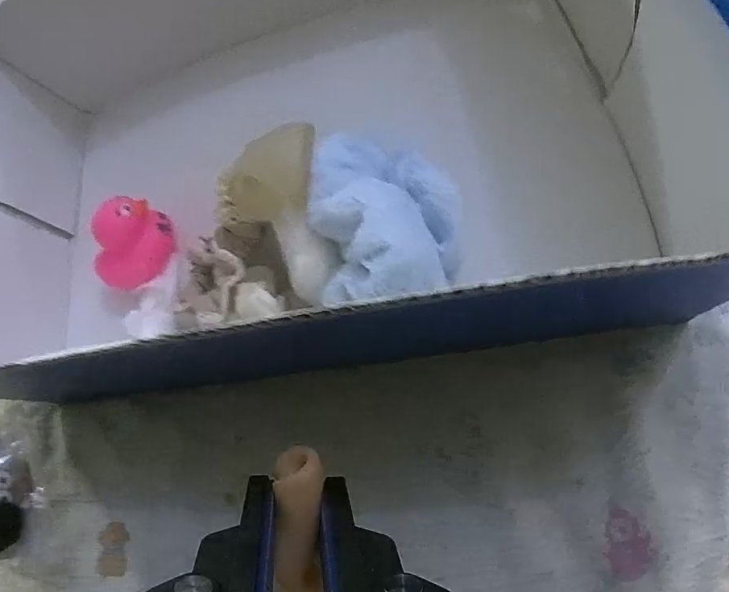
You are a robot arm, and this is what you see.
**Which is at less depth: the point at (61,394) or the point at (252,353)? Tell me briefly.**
The point at (252,353) is nearer the lens.

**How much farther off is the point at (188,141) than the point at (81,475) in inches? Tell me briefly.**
By about 2.3 in.

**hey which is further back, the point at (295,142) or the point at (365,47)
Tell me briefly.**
It's the point at (365,47).

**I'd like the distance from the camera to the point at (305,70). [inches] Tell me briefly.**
I'd estimate 10.4 in.

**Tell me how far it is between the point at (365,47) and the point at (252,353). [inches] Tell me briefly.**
Close to 7.9 in.

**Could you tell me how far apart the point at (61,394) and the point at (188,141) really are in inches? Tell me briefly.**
approx 6.4 in

